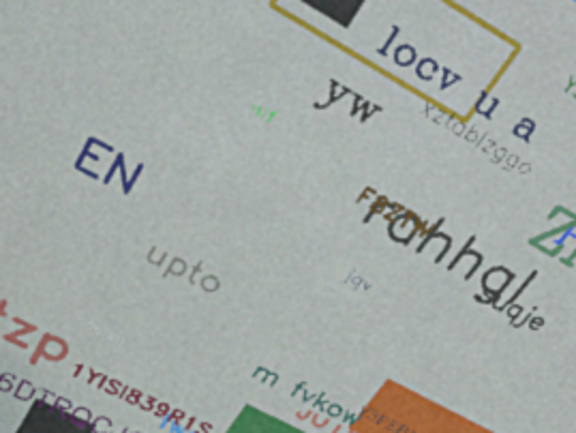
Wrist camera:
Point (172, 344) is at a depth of 0.273 m.
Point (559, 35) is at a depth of 0.216 m.
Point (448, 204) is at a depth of 0.244 m.
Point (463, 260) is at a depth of 0.254 m.
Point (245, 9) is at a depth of 0.215 m.
